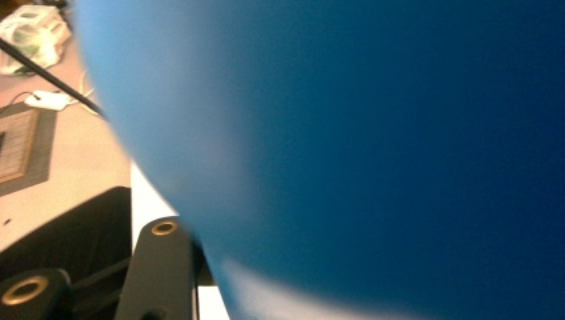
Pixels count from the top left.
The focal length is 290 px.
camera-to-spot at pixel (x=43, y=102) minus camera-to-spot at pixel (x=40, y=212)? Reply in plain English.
It's 15.0 inches deeper.
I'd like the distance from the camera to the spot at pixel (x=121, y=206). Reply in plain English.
16.7 inches.
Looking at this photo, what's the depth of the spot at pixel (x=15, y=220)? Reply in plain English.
The camera is 44.2 inches from the spot at pixel (x=15, y=220).
